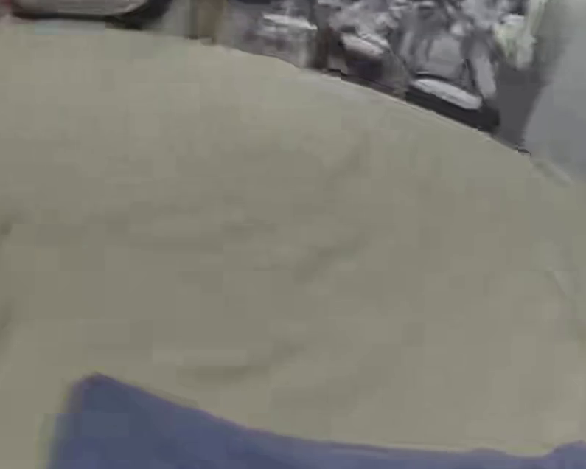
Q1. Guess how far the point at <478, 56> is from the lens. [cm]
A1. 272.2 centimetres

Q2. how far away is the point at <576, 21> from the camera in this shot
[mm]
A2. 2456 millimetres

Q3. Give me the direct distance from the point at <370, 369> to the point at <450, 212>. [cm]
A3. 29.1 centimetres

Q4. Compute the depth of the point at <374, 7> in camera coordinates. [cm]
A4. 334.4 centimetres

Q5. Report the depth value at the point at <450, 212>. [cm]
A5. 47.2 centimetres

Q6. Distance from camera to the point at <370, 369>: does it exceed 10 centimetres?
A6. Yes

